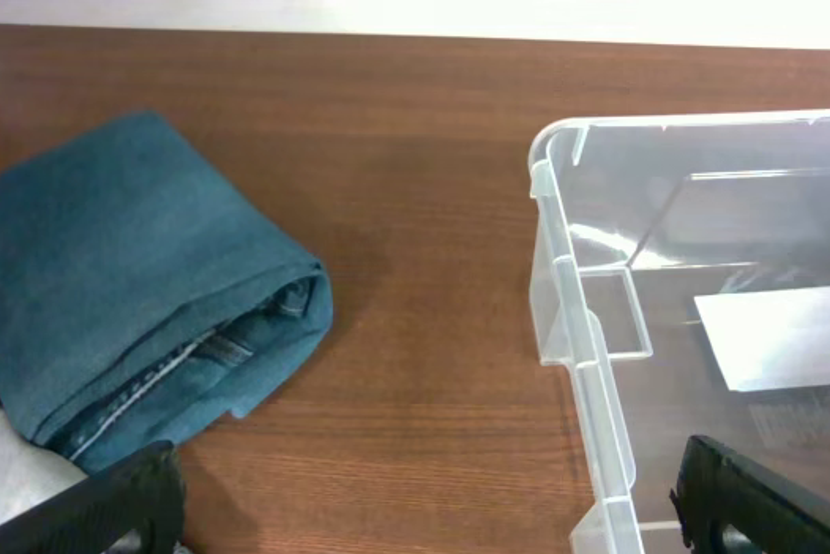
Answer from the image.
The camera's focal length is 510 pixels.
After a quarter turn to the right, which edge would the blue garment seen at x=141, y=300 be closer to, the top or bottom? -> top
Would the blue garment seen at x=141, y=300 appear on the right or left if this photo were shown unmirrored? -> left
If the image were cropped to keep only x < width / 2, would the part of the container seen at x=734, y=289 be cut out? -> yes
